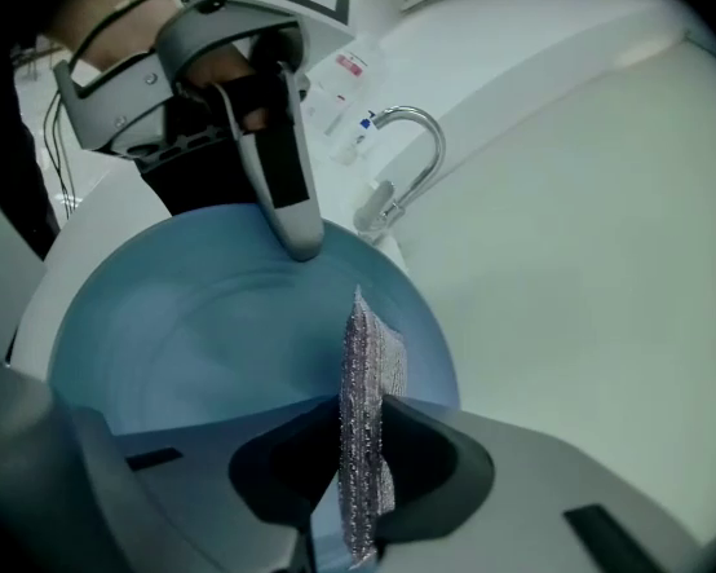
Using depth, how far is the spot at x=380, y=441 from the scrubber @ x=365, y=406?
approximately 2.0 cm
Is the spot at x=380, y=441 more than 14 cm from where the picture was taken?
nope
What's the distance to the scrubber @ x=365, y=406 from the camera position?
approximately 8.7 cm
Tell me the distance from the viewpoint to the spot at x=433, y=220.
approximately 54.5 cm
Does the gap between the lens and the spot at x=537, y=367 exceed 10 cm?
yep
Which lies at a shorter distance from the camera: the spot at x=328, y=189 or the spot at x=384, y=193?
the spot at x=384, y=193
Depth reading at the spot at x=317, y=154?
approximately 54.7 cm
